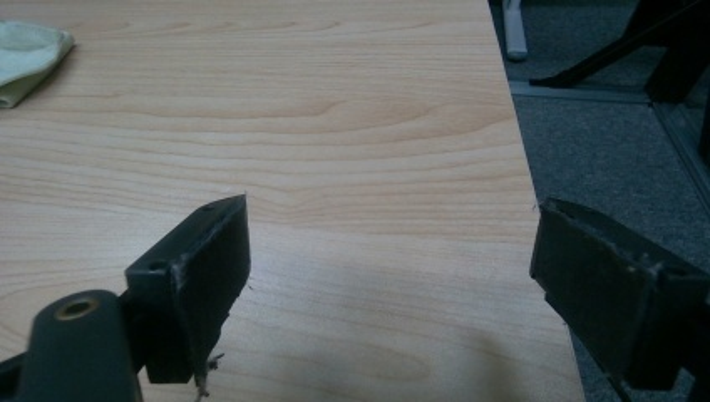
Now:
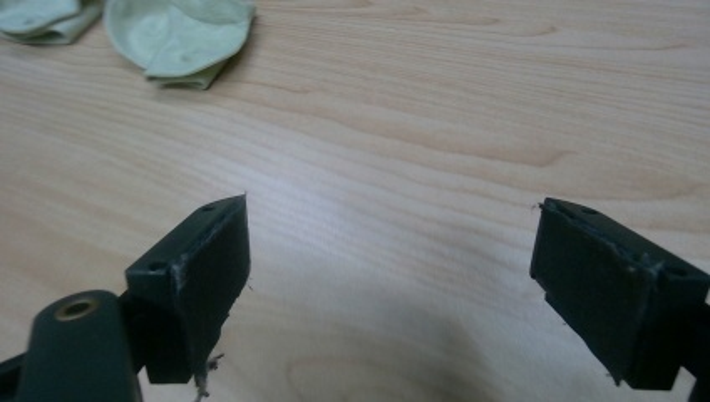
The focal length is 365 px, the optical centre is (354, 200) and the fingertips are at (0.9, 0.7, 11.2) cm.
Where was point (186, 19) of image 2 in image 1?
out of view
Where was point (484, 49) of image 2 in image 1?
[281, 43]
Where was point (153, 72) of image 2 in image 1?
out of view
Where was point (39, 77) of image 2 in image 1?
out of view
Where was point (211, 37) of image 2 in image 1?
[20, 62]
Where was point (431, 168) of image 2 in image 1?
[224, 132]
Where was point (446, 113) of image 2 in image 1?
[242, 91]
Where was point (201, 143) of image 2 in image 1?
[5, 151]
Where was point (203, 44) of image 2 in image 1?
[9, 68]
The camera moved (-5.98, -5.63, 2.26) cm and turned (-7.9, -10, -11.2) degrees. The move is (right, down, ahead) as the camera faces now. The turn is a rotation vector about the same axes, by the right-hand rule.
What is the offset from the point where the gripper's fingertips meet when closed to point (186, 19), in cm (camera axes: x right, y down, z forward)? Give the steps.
Match in image 1: out of view, so can't triangulate
Depth ≈ 24.8 cm
Right of the camera = (x - centre x) * depth / focal length = (186 - 354) * 24.8 / 365 = -11.4 cm
Down from the camera = (y - centre y) * depth / focal length = (19 - 200) * 24.8 / 365 = -12.3 cm
From the fingertips = (right, down, depth) - fingertips = (-11.4, -12.3, 24.8) - (0.9, 0.7, 11.2) = (-12.3, -13.0, 13.6) cm
Between the fingers? no
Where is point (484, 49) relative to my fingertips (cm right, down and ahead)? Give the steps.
Match in image 1: (281, 43)
Lens distortion: small
Without the rotation = (281, 43) rotated by (7.9, 10, 11.2) degrees = (381, -24)
Disparity in x = 381 - 484 = -103 px
Pixels from centre = 381 - 354 = 27 px
Depth = (focal length * move right - pixels from centre * move ahead) / disparity = (365 * (-5.98) - 27 * 2.26) / (-103) = (-2182.7 - 61.02) / (-103) = -2243.72 / (-103) = 21.8 cm
Right of the camera = (x - centre x) * depth / focal length = (484 - 354) * 21.8 / 365 = 7.8 cm
Down from the camera = (y - centre y) * depth / focal length = (49 - 200) * 21.8 / 365 = -9.0 cm
From the fingertips = (right, down, depth) - fingertips = (7.8, -9.0, 21.8) - (0.9, 0.7, 11.2) = (6.9, -9.7, 10.6) cm
Between the fingers? no
